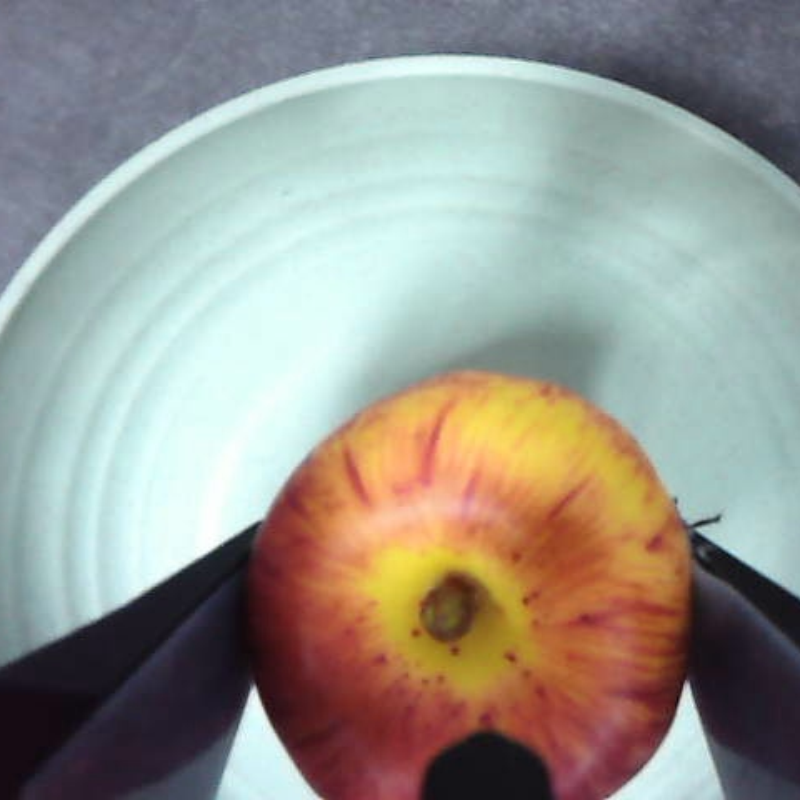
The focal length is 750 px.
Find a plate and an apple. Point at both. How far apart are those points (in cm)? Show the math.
Plate: at (429, 250), depth: about 16.2 cm
Apple: at (470, 617), depth: about 9.9 cm
Difference across the image: about 6.2 cm
Depth difference = 16.2 - 9.9 = 6.3 cm
Distance = sqrt(difference across the image^2 + depth difference^2) = sqrt(6.2^2 + 6.3^2) = 8.8 cm
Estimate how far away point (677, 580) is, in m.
0.106
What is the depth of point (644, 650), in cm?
10.0
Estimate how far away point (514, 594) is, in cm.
9.9
